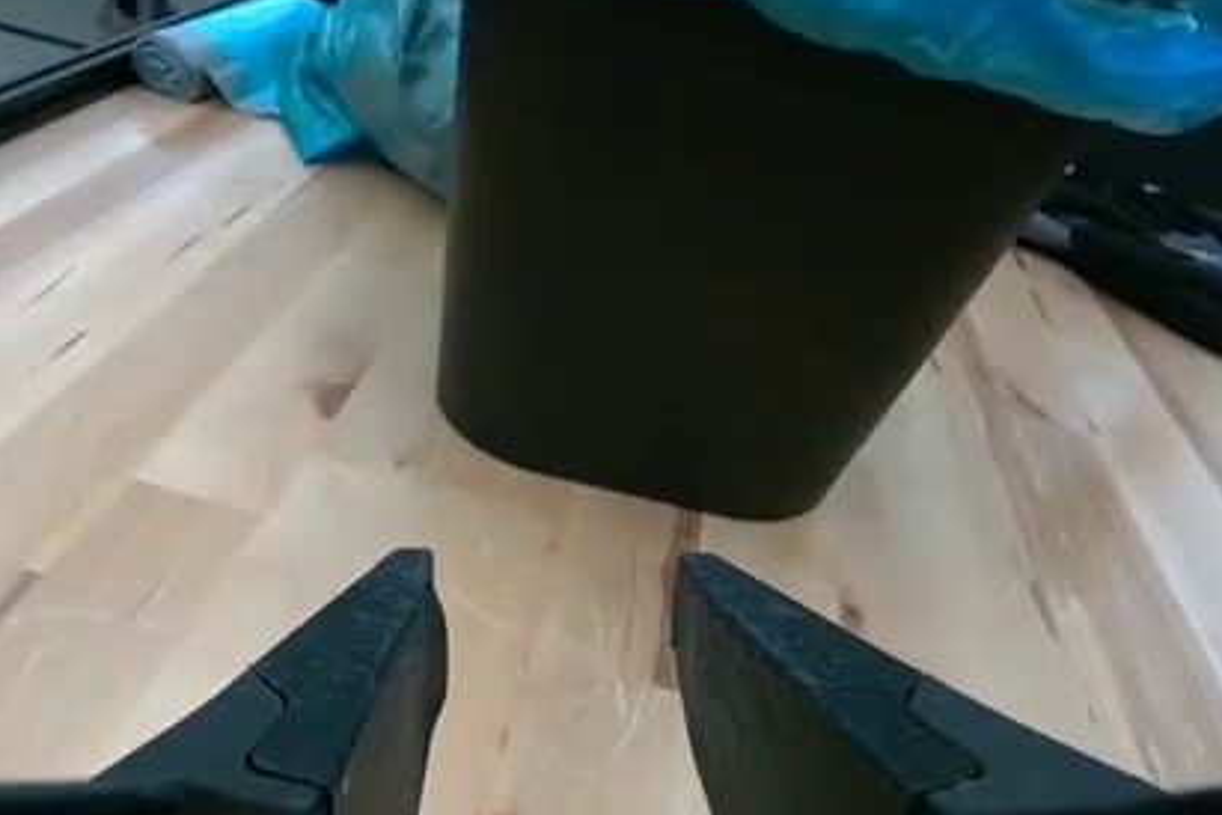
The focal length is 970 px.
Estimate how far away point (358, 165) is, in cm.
48.9
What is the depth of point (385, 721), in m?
0.074
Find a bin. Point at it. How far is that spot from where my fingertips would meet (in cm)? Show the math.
Where the fingertips would meet: pixel (566, 602), depth ≈ 11.0 cm
Bin: pixel (744, 200), depth ≈ 25.7 cm
Forward = object depth − fingertip depth = 25.7 − 11.0 = 14.7 cm
Right of the fingertips ≈ 6.1 cm
Down from the fingertips ≈ -8.2 cm
Total distance = √(forward² + right² + down²) = √(14.7² + 6.1² + (-8.2)²) = 17.9 cm
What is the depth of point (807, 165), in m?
0.247
